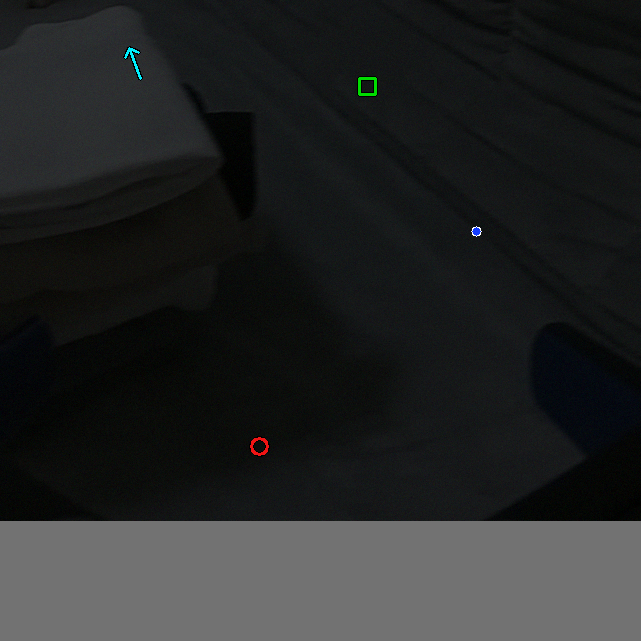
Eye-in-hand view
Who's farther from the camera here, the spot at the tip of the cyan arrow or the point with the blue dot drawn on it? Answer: point with the blue dot drawn on it
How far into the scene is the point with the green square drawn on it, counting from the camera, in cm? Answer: 49.7
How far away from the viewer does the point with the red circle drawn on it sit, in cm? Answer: 33.5
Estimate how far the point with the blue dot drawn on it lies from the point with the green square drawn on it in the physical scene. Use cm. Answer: 13.7
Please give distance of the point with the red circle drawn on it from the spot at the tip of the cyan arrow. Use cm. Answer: 18.5
